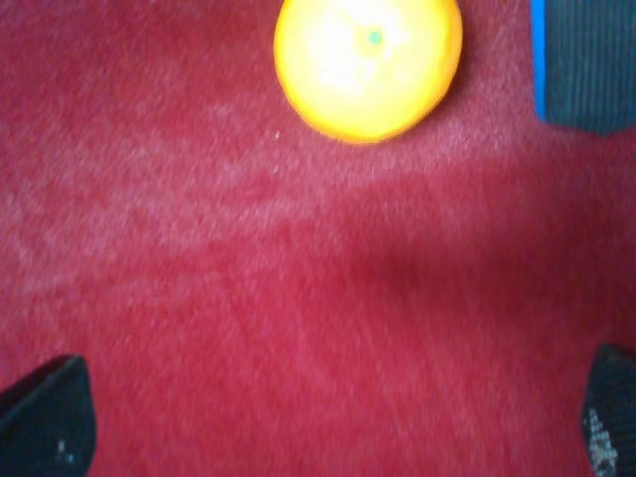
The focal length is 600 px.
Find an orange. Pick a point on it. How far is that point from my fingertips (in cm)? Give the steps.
Where the fingertips would meet: pixel (340, 389), depth ≈ 12.4 cm
Orange: pixel (365, 67), depth ≈ 21.7 cm
Ahead = object depth - fingertip depth = 21.7 - 12.4 = 9.3 cm
Right of the fingertips ≈ 1.1 cm
Down from the fingertips ≈ -9.3 cm
Straight-line distance = √(ahead² + right² + down²) = √(9.3² + 1.1² + (-9.3)²) = 13.2 cm
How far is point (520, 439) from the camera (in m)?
0.32
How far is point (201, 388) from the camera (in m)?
0.31
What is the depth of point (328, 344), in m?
0.31
